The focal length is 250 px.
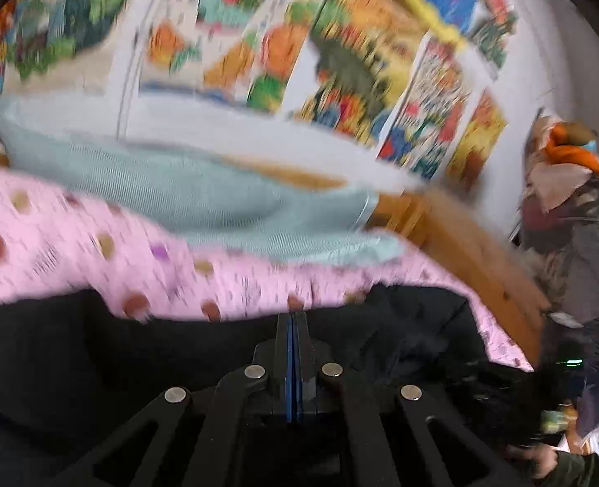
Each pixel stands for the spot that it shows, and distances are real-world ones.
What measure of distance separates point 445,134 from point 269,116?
1.686 feet

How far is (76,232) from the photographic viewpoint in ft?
0.418

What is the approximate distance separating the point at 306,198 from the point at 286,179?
62 mm

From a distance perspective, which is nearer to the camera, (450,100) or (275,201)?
(275,201)

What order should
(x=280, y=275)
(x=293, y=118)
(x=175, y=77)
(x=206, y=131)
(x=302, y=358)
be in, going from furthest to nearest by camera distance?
(x=293, y=118) > (x=206, y=131) > (x=175, y=77) > (x=280, y=275) > (x=302, y=358)

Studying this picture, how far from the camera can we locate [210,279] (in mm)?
203

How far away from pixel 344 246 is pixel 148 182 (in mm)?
294

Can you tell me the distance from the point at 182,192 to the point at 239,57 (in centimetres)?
25.2

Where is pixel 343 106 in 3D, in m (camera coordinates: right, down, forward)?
(0.091, -0.281, 0.463)

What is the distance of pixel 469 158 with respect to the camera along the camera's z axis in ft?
2.331

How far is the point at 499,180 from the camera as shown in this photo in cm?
88.3

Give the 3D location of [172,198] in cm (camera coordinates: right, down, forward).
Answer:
(-16.4, -6.0, 29.8)

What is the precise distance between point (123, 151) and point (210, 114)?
172 millimetres

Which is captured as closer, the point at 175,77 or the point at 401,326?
the point at 401,326

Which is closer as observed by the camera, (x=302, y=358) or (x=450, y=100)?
(x=302, y=358)

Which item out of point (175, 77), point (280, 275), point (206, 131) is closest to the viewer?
point (280, 275)

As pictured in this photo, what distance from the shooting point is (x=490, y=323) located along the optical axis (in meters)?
0.311

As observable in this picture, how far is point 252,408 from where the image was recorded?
65 millimetres

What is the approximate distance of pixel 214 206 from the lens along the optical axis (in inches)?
13.16

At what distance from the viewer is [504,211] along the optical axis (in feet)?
3.608

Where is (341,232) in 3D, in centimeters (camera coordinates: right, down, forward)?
(6.7, -1.8, 40.3)

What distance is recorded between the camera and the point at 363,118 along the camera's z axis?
19.53 inches

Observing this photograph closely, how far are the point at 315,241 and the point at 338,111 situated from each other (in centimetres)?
28.9
